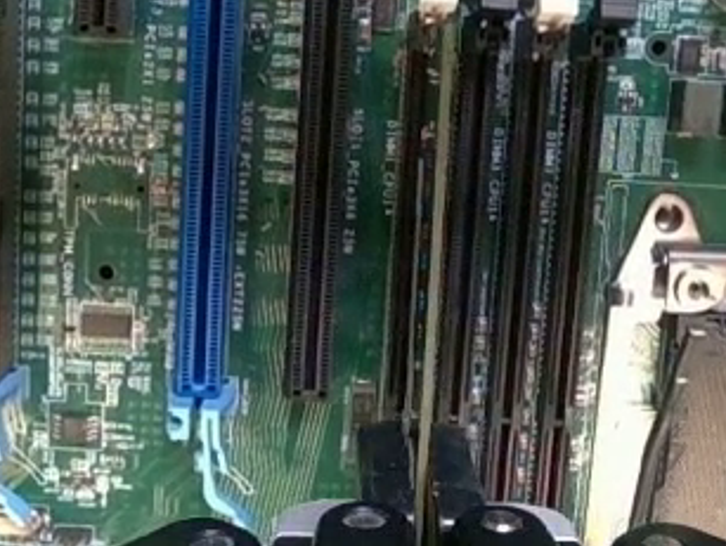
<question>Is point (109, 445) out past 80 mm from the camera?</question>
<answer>Yes.</answer>
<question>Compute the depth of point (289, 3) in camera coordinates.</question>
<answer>Approximately 168 mm.</answer>
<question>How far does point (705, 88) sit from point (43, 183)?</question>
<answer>Estimated: 124 mm.</answer>
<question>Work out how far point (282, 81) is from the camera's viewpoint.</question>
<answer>It's 171 mm away.</answer>
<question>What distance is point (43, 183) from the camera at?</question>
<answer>The depth is 172 mm.</answer>
